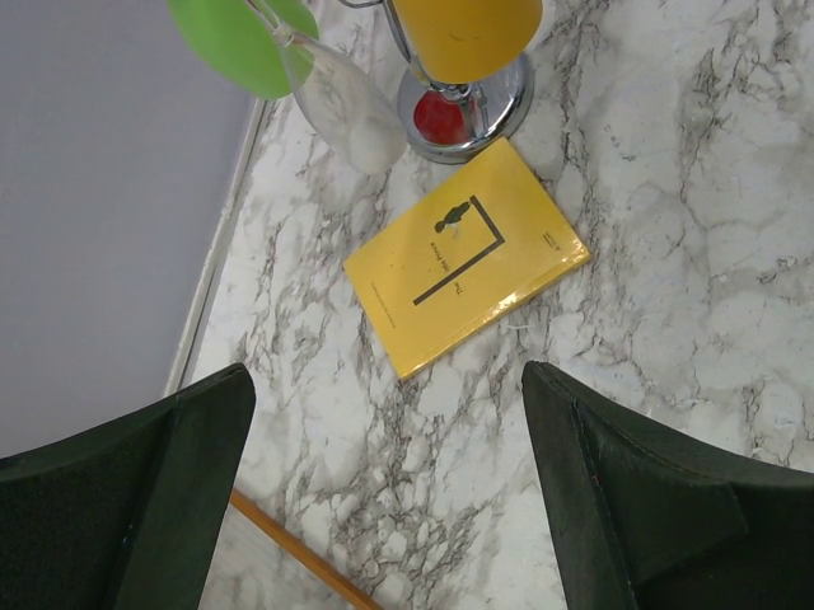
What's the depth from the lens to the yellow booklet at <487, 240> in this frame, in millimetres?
Approx. 476 mm

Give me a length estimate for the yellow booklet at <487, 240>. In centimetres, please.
Approx. 21.3 cm

